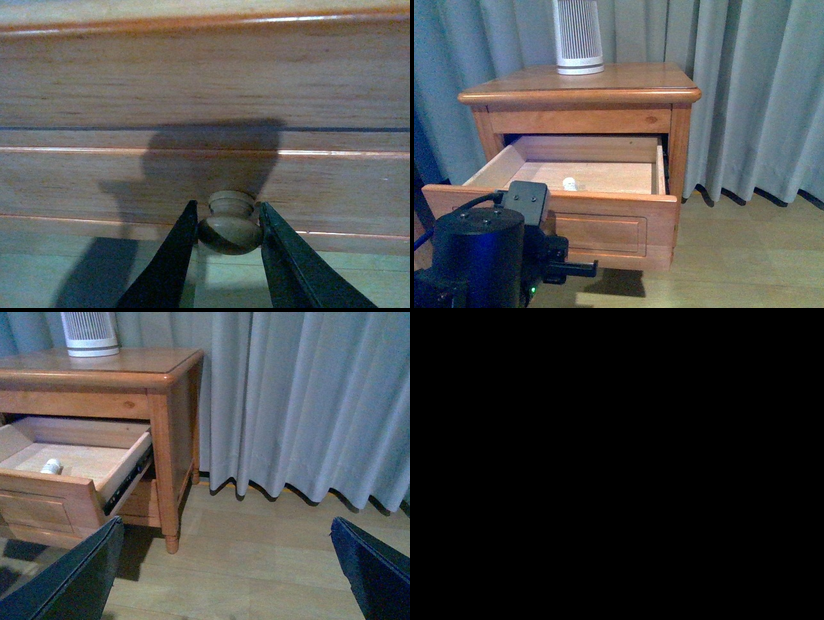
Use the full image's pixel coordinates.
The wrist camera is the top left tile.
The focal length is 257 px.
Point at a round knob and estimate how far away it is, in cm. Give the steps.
Position in the image: (230, 233)
Endpoints: (230, 190), (230, 255)
Size in pixels = 255 - 190 = 65 px
True size ≈ 2.4 cm
Distance = focal length * true size / size in pixels = 257 * 2.4 / 65 = 9.5 cm
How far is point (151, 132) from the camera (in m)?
0.077
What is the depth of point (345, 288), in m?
0.061
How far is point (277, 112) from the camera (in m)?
0.066
